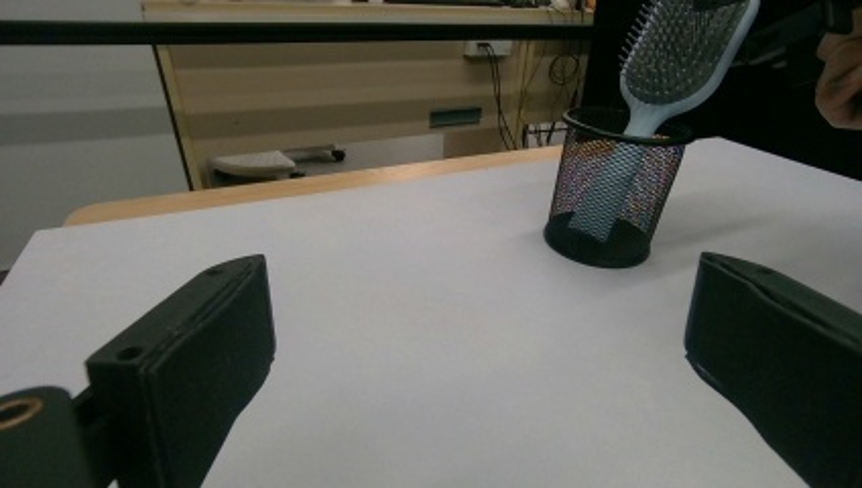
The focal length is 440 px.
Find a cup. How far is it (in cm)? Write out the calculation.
Location: (619, 167)
Endpoints: (595, 264), (625, 137)
Apparent size = √((625 - 595)² + (264 - 137)²) = 130 px
True size ≈ 9.3 cm
Distance = focal length × true size / apparent size = 440 × 9.3 / 130 = 31.5 cm
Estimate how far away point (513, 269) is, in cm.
31.9
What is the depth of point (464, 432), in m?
0.20
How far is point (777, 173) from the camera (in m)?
0.51
